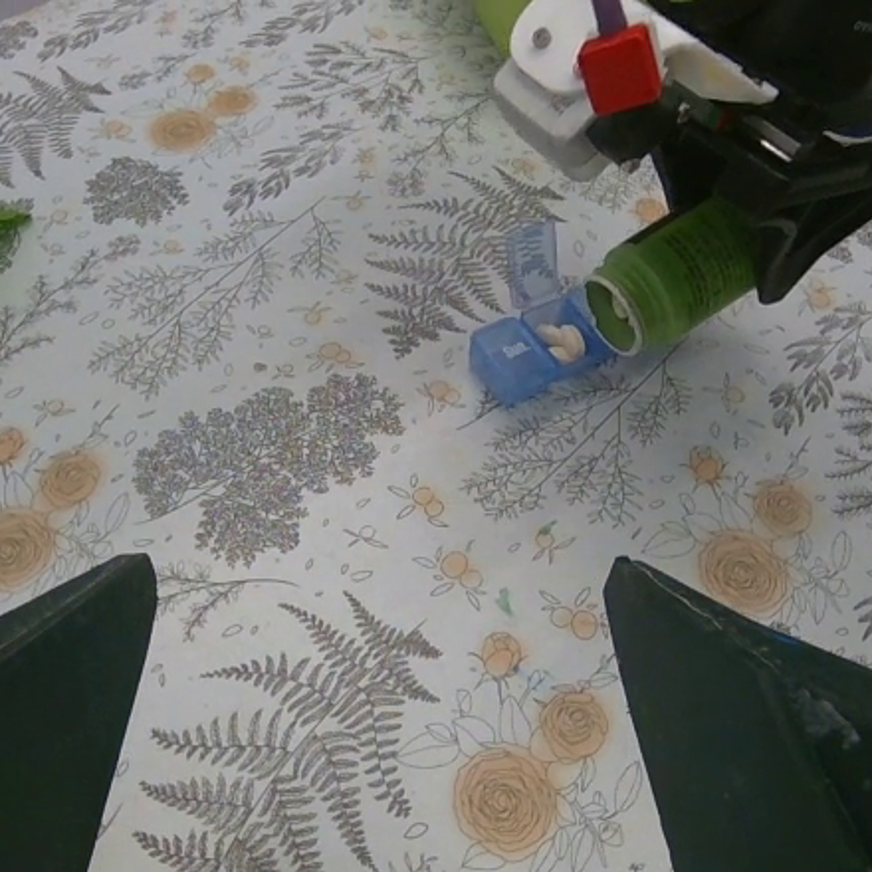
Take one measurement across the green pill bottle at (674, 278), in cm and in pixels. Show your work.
Actual span: about 4.7 cm
Edge pixels: (645, 230), (702, 323)
Span in the image = sqrt((702 - 645)^2 + (323 - 230)^2) = 109 px
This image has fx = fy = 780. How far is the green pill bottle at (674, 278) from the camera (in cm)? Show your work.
Depth = focal length * actual span / span in the image = 780 * 4.7 / 109 = 33.6 cm
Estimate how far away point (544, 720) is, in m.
0.311
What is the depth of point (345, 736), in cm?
30.7
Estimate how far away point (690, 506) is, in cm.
35.9
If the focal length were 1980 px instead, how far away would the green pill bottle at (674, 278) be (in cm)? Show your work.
Depth = focal length * actual span / span in the image = 1980 * 4.7 / 109 = 85.4 cm
